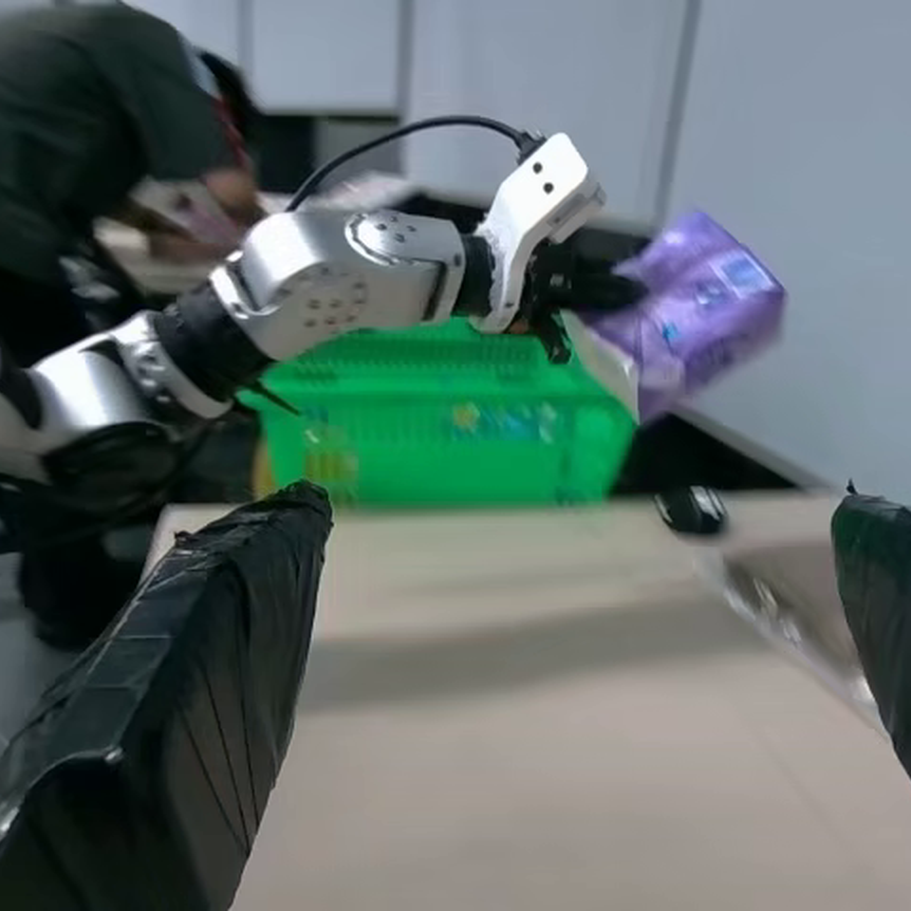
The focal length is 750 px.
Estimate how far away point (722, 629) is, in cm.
55.9
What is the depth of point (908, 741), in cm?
8.2
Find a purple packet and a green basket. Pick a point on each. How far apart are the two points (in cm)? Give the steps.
Purple packet: at (710, 308), depth ≈ 43.2 cm
Green basket: at (431, 416), depth ≈ 66.6 cm
Difference across the image ≈ 19.1 cm
Depth difference = 66.6 - 43.2 = 23.4 cm
Total distance = sqrt(difference across the image^2 + depth difference^2) = sqrt(19.1^2 + 23.4^2) = 30.2 cm
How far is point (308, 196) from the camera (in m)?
0.43
